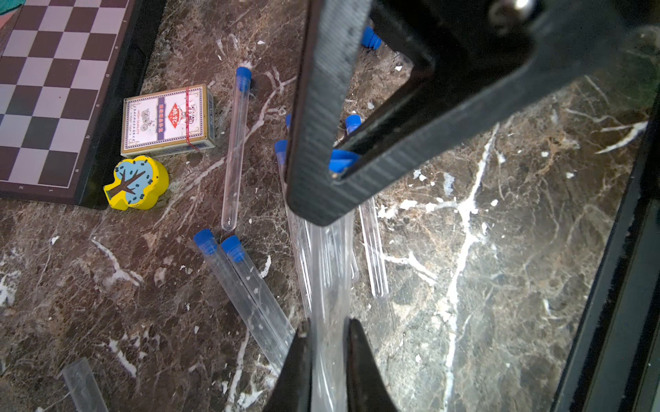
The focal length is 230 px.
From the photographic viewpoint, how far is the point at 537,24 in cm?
4.3

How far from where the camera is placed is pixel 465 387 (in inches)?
7.26

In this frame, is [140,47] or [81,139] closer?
[81,139]

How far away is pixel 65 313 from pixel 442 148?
338 millimetres

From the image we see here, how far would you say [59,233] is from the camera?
9.28 inches

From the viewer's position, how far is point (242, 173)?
23.6cm

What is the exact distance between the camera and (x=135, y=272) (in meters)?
0.222

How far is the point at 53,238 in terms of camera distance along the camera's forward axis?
0.771 ft

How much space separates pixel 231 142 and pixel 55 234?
20.1cm

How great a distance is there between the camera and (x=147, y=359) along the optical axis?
0.672 ft

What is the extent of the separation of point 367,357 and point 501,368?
0.189 m

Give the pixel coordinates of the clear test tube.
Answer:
(330,278)

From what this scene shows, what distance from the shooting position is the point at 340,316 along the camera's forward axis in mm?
84

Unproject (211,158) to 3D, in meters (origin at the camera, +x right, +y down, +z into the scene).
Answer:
(-0.118, -0.041, 0.241)

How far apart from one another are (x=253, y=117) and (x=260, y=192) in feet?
0.259

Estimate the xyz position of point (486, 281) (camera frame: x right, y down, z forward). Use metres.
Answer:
(0.139, 0.066, 0.199)

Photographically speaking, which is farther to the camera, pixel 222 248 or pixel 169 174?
pixel 169 174

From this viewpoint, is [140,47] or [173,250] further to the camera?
[140,47]
